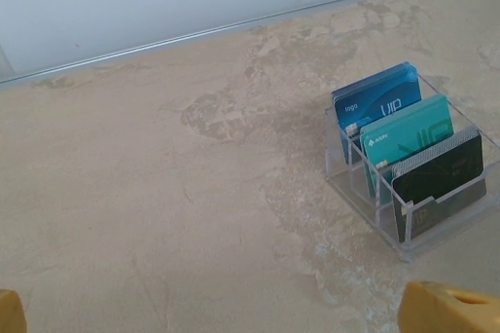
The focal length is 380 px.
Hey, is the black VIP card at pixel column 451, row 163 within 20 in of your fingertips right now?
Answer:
Yep
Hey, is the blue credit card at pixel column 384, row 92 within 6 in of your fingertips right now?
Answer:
Nope
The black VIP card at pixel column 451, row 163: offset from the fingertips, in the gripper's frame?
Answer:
7.3 in to the right / 2.1 in down / 7.5 in forward
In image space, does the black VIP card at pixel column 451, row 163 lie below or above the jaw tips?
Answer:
Above
